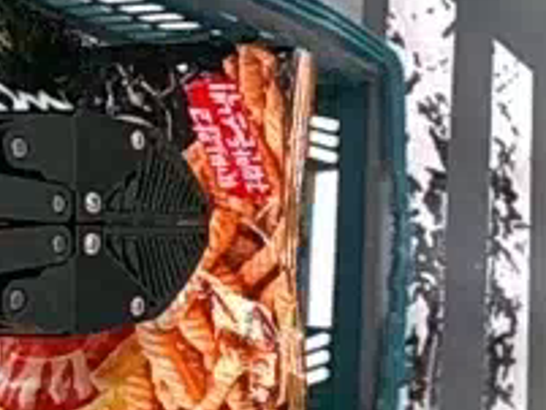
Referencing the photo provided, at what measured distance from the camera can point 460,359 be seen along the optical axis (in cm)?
201.5

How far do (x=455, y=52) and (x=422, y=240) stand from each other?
753 mm

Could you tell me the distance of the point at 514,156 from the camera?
2446 mm

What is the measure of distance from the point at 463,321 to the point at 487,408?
394 millimetres

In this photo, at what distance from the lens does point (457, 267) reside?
204.7 centimetres

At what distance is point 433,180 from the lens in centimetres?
197.1

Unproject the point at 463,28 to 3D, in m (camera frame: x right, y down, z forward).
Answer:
(0.730, -0.685, 2.194)

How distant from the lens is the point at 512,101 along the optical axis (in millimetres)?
2449

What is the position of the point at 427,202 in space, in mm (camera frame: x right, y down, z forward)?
(525, -10, 1944)

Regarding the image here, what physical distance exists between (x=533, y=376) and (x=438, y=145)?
1.21 metres

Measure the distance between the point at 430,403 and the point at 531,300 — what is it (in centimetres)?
90.5

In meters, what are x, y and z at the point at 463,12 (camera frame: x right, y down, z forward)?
(0.733, -0.751, 2.202)

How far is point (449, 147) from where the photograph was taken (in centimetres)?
206.2

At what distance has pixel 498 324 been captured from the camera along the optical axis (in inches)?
88.18

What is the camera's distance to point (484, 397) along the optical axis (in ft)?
6.96

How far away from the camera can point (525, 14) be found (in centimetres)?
261.7

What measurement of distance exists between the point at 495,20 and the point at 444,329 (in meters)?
1.35
